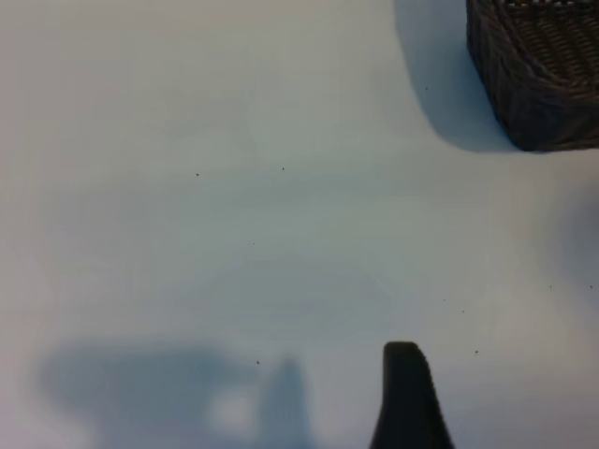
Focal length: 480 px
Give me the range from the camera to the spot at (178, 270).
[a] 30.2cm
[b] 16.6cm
[a]
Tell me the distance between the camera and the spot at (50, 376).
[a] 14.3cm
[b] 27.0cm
[b]
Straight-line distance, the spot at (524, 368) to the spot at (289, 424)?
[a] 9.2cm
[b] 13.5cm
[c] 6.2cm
[b]
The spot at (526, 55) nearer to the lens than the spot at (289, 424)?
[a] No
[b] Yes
[a]
